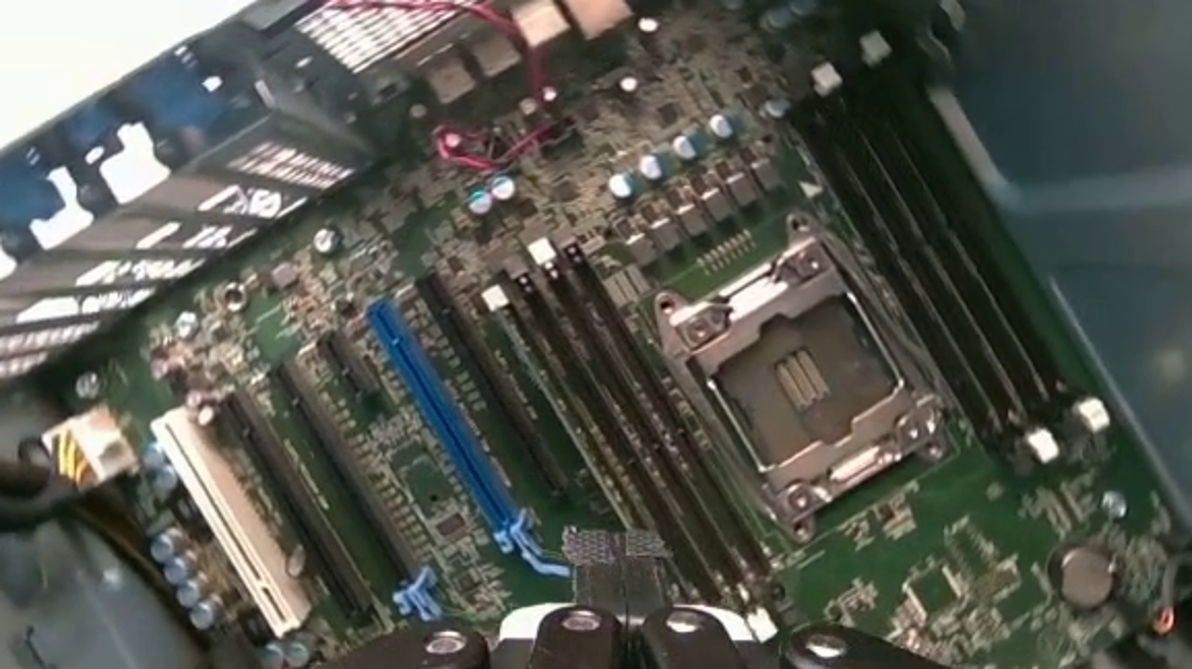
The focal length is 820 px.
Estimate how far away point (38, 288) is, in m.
0.210
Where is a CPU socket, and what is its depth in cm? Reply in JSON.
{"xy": [810, 399], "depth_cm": 29.2}
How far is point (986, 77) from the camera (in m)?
0.262
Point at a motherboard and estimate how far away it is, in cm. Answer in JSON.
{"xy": [691, 288], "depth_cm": 29.4}
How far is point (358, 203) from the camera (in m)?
0.294
